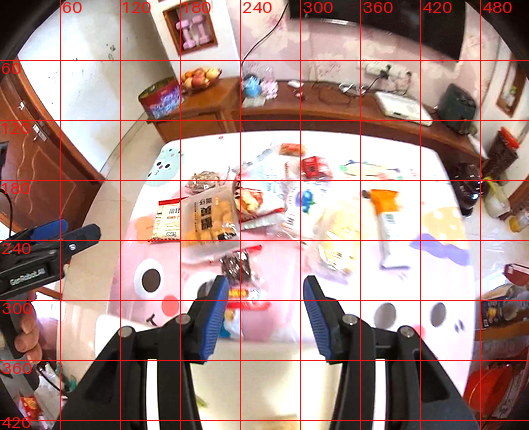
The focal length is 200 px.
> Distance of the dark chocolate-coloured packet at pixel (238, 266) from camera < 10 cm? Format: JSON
{"answer": false}
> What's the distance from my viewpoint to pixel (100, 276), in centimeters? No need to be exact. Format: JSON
{"answer_cm": 106}
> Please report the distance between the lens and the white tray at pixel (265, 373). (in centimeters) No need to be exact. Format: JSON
{"answer_cm": 21}
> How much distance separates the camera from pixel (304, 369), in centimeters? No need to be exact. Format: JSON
{"answer_cm": 21}
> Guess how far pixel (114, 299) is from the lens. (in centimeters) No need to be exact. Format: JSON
{"answer_cm": 28}
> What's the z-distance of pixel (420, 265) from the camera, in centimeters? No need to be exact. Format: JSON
{"answer_cm": 24}
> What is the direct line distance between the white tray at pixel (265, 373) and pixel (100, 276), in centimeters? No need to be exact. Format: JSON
{"answer_cm": 146}
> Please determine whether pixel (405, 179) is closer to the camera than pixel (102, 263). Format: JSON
{"answer": true}
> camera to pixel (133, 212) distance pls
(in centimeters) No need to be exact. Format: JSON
{"answer_cm": 36}
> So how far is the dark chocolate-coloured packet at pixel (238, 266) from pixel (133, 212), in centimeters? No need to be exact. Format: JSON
{"answer_cm": 28}
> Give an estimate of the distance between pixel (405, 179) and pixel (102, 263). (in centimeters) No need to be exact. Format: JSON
{"answer_cm": 169}
